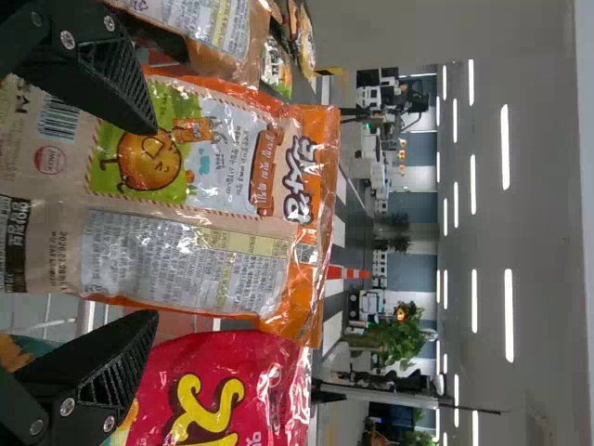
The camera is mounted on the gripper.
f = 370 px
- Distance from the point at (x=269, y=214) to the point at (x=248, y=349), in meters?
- 0.093 meters
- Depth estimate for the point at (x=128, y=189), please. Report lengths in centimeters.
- 19.5 centimeters
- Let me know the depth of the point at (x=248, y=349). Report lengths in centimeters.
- 24.3 centimeters
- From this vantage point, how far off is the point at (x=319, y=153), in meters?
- 0.254 meters
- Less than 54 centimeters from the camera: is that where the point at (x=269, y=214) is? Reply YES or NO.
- YES
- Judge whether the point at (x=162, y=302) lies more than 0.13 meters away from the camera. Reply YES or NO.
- YES
